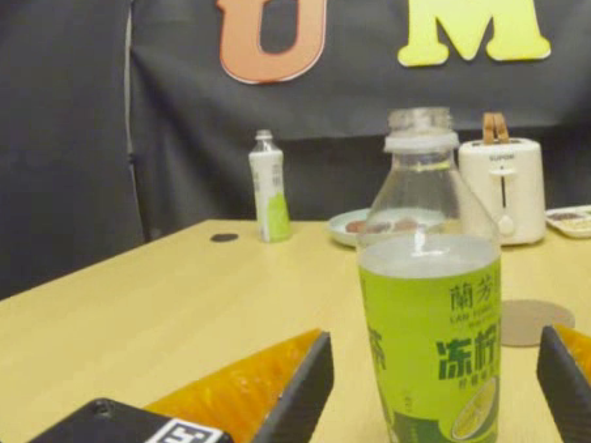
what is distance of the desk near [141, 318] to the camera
44.6 centimeters.
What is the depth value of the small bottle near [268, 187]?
71.5 centimeters.
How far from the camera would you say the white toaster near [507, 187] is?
51.8 centimeters.
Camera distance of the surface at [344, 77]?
85.5 centimeters.
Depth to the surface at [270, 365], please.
13.4 centimeters.
